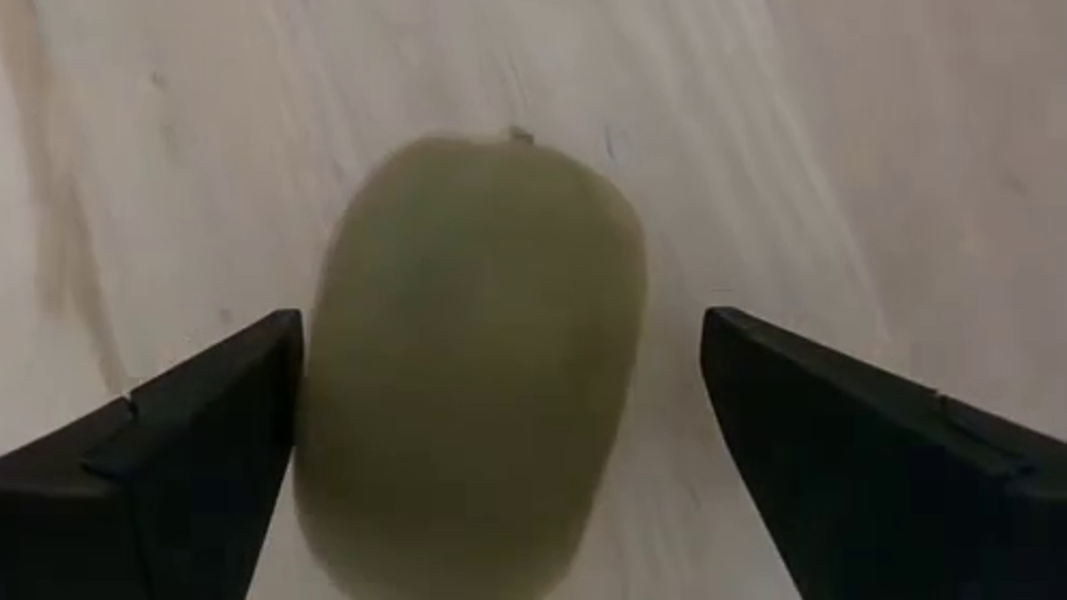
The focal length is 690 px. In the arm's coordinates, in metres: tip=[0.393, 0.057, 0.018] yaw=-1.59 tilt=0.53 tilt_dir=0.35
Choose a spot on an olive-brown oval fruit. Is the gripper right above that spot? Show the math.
Olive-brown oval fruit: at (481, 303)
Where the gripper would land: (500, 335)
Offset right in the picture ≈ 0.001 m
Offset up in the picture ≈ 0.005 m
Picture right, in the arm's axes = (cos(yaw), sin(yaw)) = (cos(-1.59), sin(-1.59)) = (-0.019, -1.000)
Picture up, in the arm's axes = (-sin(yaw), cos(yaw)) = (1.000, -0.019)
Move = offset right × picture right + offset up × picture up = 0.001 × (-0.019, -1.000) + 0.005 × (1.000, -0.019) = (0.005, -0.001) m
Goal = tip + move = (0.393, 0.057) + (0.005, -0.001) = (0.398, 0.056) m
Distance to move = √(0.005² + (-0.001)²) = 0.005 m
Lined up (within 0.02 m)? 0.005 < 0.02, so yes
